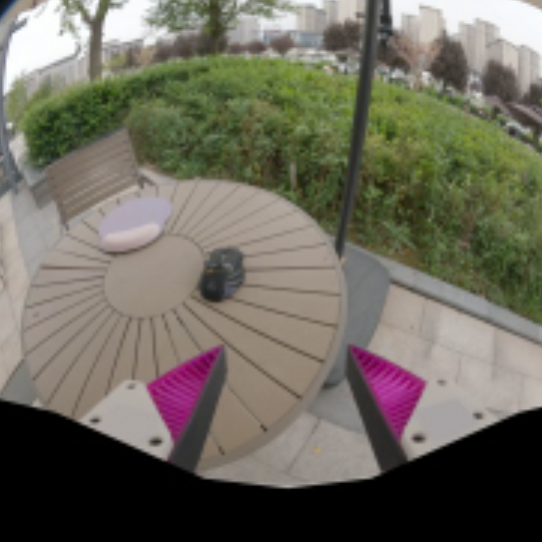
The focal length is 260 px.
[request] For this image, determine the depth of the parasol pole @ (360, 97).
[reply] approx. 71.2 cm
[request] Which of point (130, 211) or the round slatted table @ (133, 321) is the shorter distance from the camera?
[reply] the round slatted table @ (133, 321)
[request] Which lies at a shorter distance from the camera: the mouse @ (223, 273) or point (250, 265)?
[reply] the mouse @ (223, 273)
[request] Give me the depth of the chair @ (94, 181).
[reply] approx. 100.1 cm
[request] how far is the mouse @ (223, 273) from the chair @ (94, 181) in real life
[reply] approx. 102.9 cm
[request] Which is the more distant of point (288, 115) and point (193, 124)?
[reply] point (193, 124)
